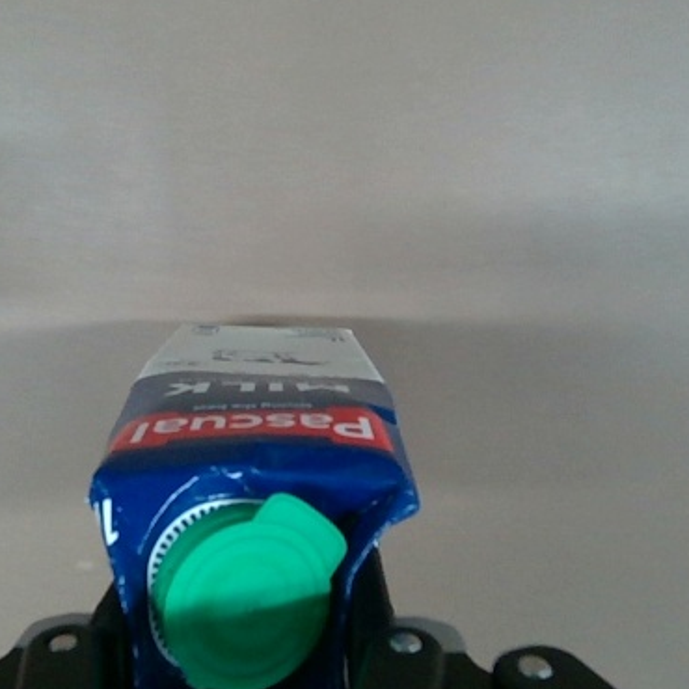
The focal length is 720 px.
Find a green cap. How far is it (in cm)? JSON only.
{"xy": [241, 591], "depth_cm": 12.0}
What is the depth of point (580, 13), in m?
0.343
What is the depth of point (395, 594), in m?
0.387
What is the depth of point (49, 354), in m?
0.355
